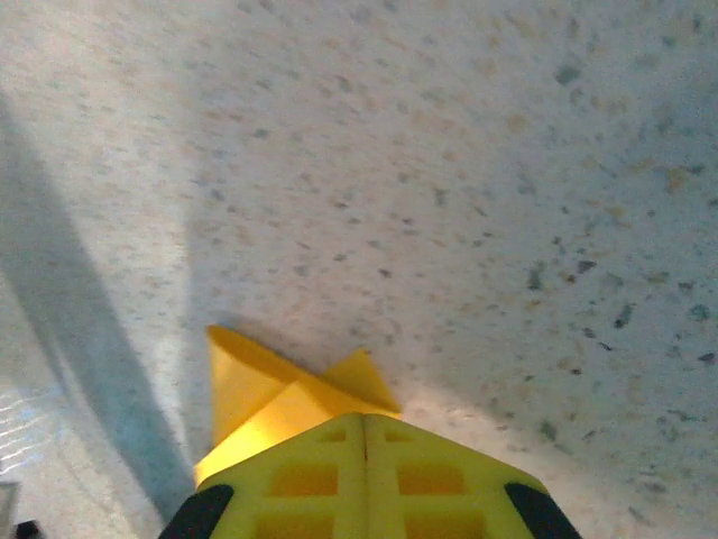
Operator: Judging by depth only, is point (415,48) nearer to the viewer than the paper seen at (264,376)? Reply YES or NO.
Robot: YES
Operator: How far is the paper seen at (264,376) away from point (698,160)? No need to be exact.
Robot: Approximately 11 centimeters.
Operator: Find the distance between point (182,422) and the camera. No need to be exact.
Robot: Roughly 18 centimeters.
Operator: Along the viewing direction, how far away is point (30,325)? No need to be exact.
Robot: It's about 28 centimeters away.
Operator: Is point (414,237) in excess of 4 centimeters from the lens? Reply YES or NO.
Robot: YES
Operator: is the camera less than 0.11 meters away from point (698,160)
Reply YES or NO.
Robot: YES
